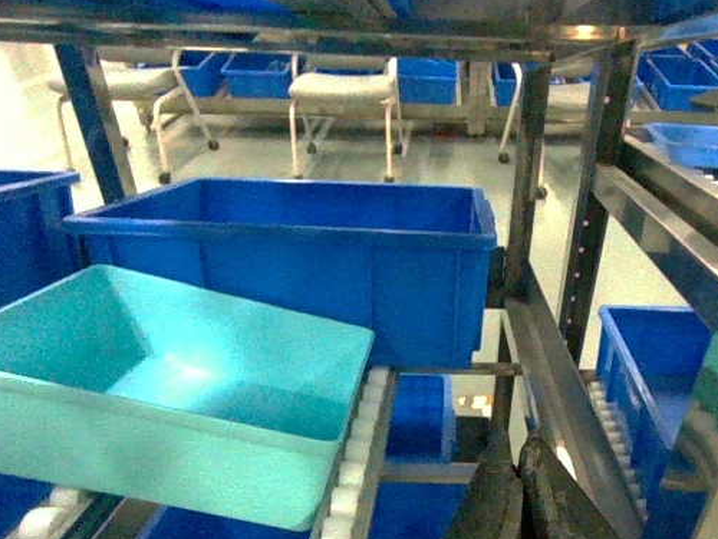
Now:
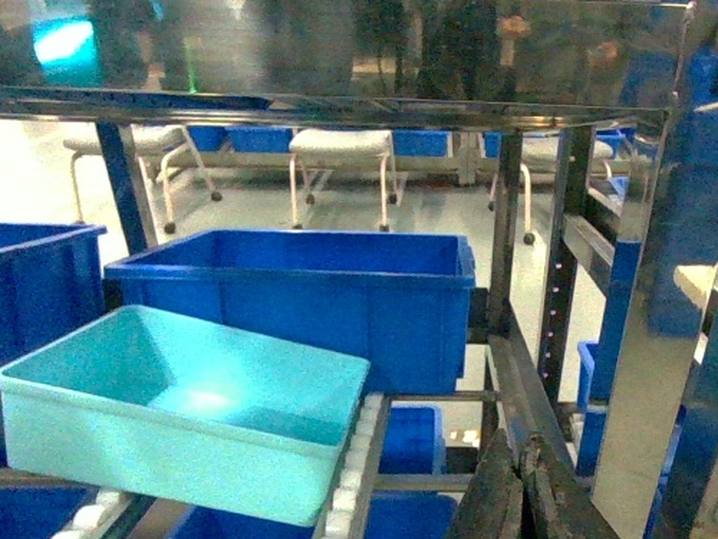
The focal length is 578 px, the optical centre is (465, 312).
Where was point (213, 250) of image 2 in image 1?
[197, 202]
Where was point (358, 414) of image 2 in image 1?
[360, 393]
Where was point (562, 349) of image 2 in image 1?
[585, 314]
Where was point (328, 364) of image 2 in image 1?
[326, 335]
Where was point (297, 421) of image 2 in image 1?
[291, 400]
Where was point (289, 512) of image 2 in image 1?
[280, 515]
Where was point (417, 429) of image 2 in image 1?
[425, 397]
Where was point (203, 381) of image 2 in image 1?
[184, 352]
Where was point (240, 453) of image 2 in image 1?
[219, 449]
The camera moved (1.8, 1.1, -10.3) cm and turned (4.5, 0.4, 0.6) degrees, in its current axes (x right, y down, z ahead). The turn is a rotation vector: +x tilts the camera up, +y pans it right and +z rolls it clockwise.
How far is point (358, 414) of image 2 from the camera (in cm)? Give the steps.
In image 1: (360, 393)
Lens distortion: small
Corrected for the turn = (360, 393) rotated by (-4.5, -0.4, -0.6) degrees = (355, 441)
Shift in y = 441 − 414 = 27 px
Pixels from centre = 441 − 312 = 129 px
Depth = (focal length × move down − pixels from centre × move ahead) ÷ shift = (578 × 1.1 − 129 × (-10.3)) ÷ 27 = (635.8 − (-1328.7)) ÷ 27 = 1964.5 ÷ 27 = 72.8 cm
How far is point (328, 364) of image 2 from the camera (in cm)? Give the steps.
In image 1: (326, 335)
Lens distortion: small
Corrected for the turn = (326, 335) rotated by (-4.5, -0.4, -0.6) degrees = (321, 382)
Shift in y = 382 − 364 = 18 px
Pixels from centre = 382 − 312 = 70 px
Depth = (focal length × move down − pixels from centre × move ahead) ÷ shift = (578 × 1.1 − 70 × (-10.3)) ÷ 18 = (635.8 − (-721)) ÷ 18 = 1356.8 ÷ 18 = 75.4 cm
